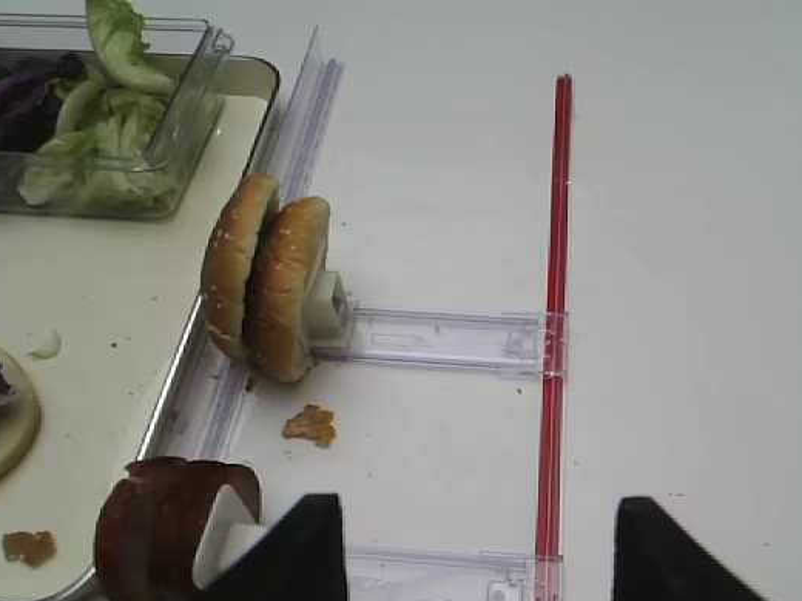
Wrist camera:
Measured at the fingertips, my distance to the red strip seen at x=549, y=463 is 7.9in.
Compared with the fingertips, the tray seen at x=111, y=284 sits off to the side by 7.0in to the left.
The approach depth from the fingertips to the tray seen at x=111, y=284 is about 9.8in.
